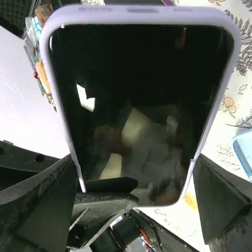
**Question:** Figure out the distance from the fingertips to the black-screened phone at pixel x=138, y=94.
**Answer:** 6.0 centimetres

